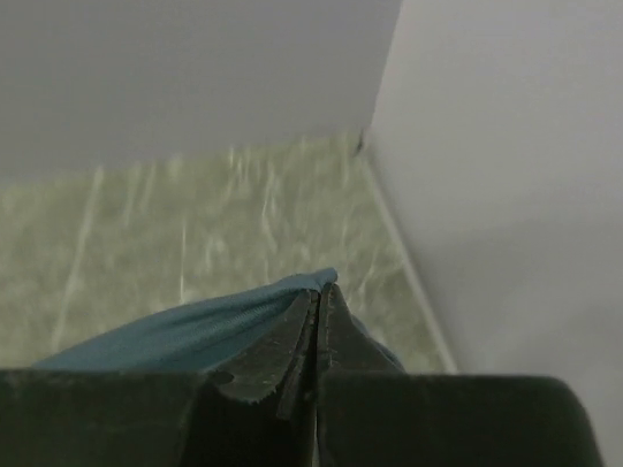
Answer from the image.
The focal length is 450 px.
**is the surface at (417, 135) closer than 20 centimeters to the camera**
No

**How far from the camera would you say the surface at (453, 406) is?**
3.1 centimeters

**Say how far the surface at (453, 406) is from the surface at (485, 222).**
41.6 centimeters

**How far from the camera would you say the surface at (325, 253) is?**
54.3 centimeters

